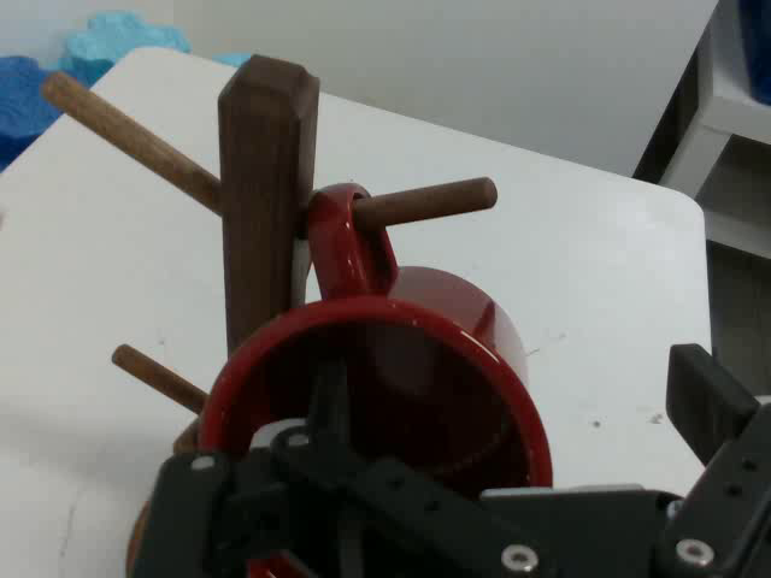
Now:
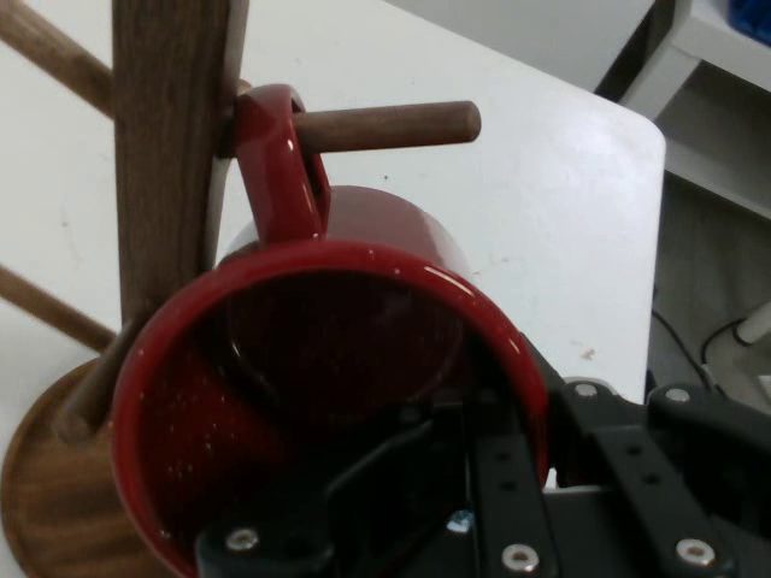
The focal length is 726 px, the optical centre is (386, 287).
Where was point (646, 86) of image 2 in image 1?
[683, 165]
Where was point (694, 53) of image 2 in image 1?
[724, 129]
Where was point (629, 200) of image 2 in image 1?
[675, 269]
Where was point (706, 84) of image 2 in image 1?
[742, 157]
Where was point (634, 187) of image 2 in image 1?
[678, 256]
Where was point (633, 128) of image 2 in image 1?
[672, 204]
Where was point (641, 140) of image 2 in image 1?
[680, 215]
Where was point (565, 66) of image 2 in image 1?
[600, 157]
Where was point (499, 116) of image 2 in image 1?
[537, 206]
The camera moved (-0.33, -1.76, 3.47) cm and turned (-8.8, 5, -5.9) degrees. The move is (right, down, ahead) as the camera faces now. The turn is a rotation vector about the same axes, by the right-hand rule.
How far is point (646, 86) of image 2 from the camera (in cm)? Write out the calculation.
Same point in image 1: (683, 165)
Lens distortion: small
Corrected for the turn = (683, 165) rotated by (8.8, -5, 5.9) degrees = (637, 81)
Disparity in x = 637 - 646 = -9 px, too small to triangulate
Estimated depth ≈ 103.7 cm
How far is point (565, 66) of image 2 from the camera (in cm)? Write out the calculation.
Same point in image 1: (600, 157)
Lens distortion: small
Corrected for the turn = (600, 157) rotated by (8.8, -5, 5.9) degrees = (557, 63)
Disparity in x = 557 - 565 = -8 px, too small to triangulate
Estimated depth ≈ 103.2 cm
